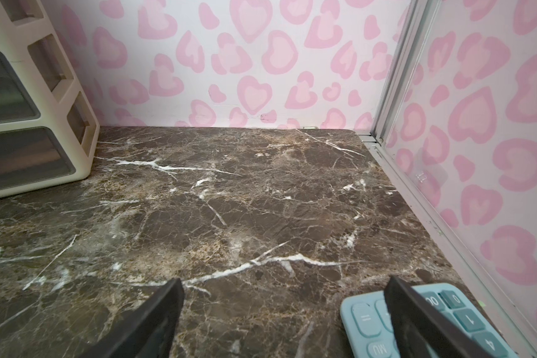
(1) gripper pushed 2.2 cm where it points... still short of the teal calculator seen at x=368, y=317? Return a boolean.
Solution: true
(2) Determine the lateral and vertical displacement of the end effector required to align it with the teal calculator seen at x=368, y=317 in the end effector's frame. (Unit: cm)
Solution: right 7.0, then down 9.1
